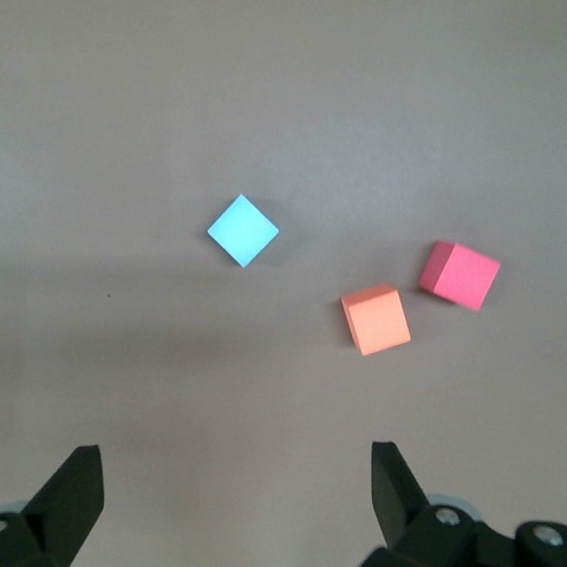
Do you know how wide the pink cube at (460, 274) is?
3.1 inches
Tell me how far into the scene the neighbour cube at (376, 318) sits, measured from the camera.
21.2 inches
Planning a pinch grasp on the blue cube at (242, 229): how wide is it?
2.3 inches
